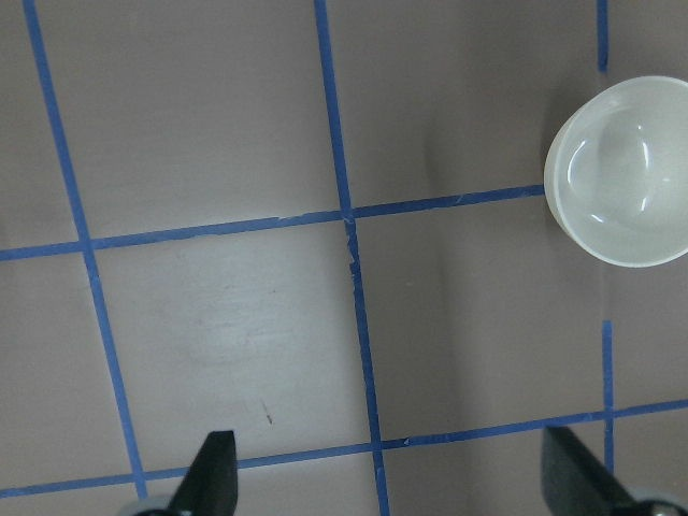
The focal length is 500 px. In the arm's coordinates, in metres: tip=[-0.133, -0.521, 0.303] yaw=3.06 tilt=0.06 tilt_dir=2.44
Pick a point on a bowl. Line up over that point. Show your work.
Bowl: at (617, 158)
Where the gripper would land: (345, 271)
Offset right in the image: about 0.255 m
Offset up in the image: about 0.099 m
Image right, in the arm's axes = (cos(yaw), sin(yaw)) = (cos(3.06), sin(3.06)) = (-0.997, 0.082)
Image up, in the arm's axes = (-sin(yaw), cos(yaw)) = (-0.082, -0.997)
Move = offset right * image right + offset up * image up = 0.255 * (-0.997, 0.082) + 0.099 * (-0.082, -0.997) = (-0.262, -0.078) m
Target = tip + move = (-0.133, -0.521) + (-0.262, -0.078) = (-0.395, -0.599) m
Length of the move = sqrt((-0.262)^2 + (-0.078)^2) = 0.273 m
Already lined up (within 0.02 m)? 0.273 >= 0.02, so no
